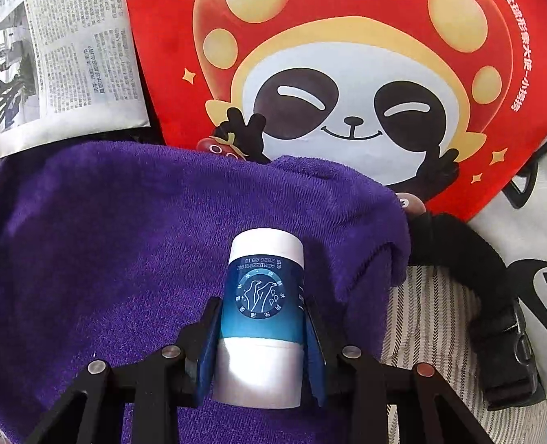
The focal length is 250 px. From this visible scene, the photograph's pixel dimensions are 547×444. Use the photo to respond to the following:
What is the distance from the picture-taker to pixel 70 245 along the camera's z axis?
13.2 cm

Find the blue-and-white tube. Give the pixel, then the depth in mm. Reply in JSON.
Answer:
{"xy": [266, 289], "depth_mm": 93}

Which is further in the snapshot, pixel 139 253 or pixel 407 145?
pixel 139 253

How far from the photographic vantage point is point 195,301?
0.402 feet

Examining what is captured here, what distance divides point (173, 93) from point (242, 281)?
0.345ft

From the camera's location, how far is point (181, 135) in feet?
0.46

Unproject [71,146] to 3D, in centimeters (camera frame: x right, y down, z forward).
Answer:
(-15.2, -6.2, 13.9)

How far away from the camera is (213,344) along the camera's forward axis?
82mm

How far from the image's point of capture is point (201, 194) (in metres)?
0.14

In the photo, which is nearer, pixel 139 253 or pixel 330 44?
pixel 330 44

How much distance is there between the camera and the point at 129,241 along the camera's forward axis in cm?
13.7

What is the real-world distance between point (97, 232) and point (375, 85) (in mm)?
181

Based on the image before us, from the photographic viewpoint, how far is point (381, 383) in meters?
0.06

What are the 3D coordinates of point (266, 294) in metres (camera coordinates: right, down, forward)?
(-0.002, 0.027, 0.092)

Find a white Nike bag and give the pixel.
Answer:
[533,249]

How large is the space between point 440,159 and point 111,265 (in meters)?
0.20

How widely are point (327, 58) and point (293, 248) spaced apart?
8.3 centimetres

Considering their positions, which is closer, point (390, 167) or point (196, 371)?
point (196, 371)

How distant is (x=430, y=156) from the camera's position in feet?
0.36
